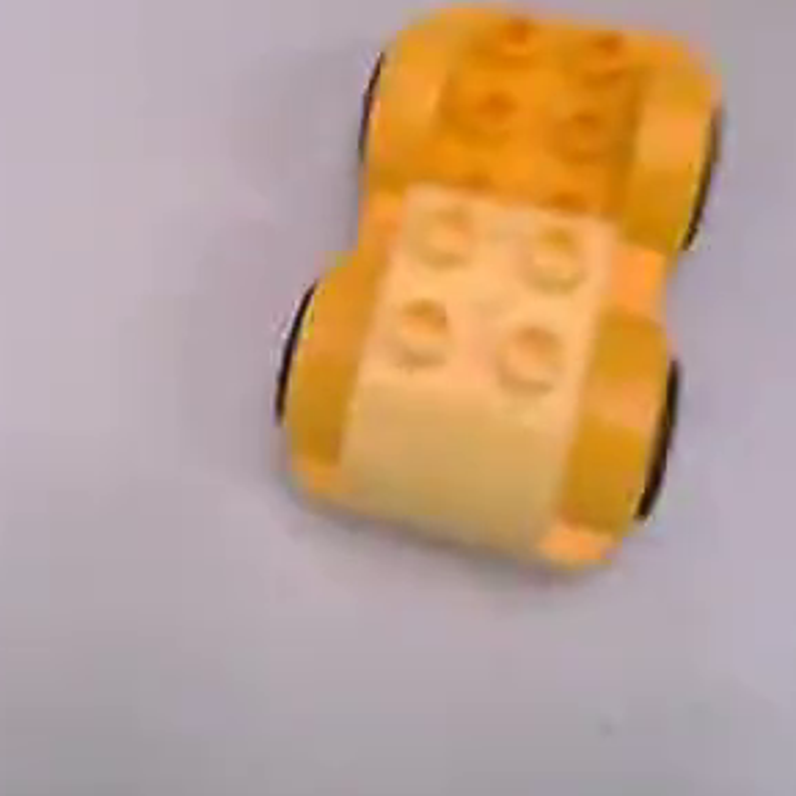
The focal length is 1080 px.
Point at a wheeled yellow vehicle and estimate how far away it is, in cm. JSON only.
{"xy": [480, 375], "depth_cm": 15.5}
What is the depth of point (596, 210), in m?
0.180
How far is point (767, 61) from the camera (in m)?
0.210
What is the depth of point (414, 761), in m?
0.171
